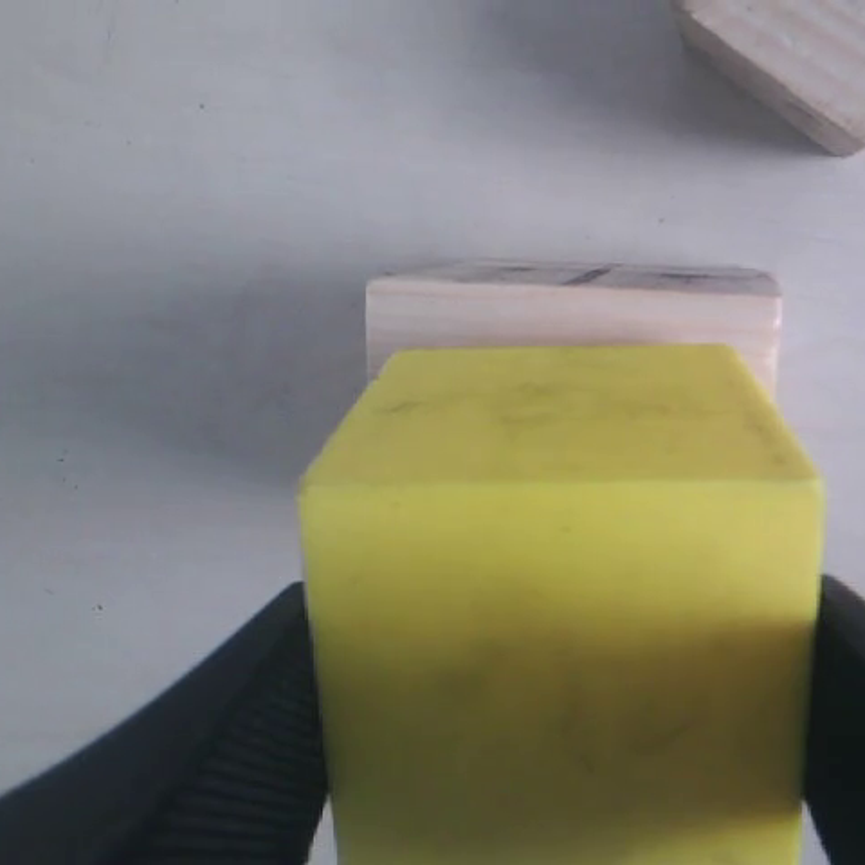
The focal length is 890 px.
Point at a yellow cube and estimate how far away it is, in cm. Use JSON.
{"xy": [563, 541], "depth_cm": 9.4}
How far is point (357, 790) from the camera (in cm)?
8.8
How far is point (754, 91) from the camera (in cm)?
21.3
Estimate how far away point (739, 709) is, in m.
0.10
